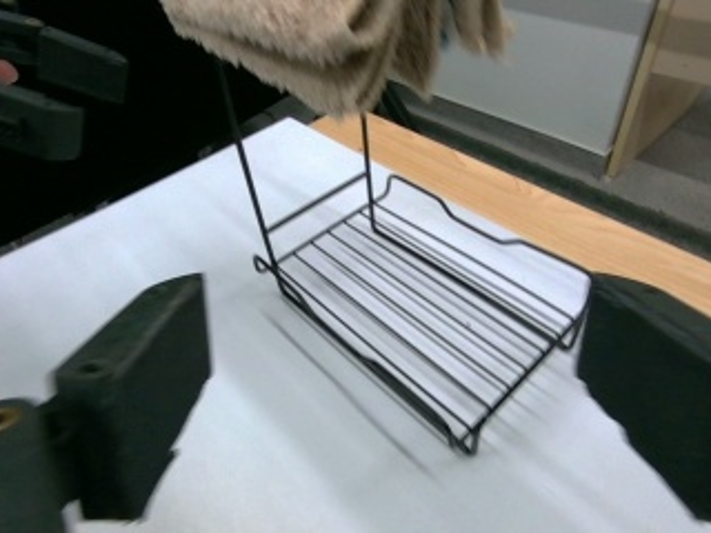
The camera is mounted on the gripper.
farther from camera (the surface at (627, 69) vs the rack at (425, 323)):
the surface at (627, 69)
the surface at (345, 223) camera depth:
45.6 cm
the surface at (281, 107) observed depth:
179.6 cm
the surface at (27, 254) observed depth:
46.7 cm
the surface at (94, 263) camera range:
44.9 cm
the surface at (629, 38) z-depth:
118.8 cm
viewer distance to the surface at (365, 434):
30.6 cm
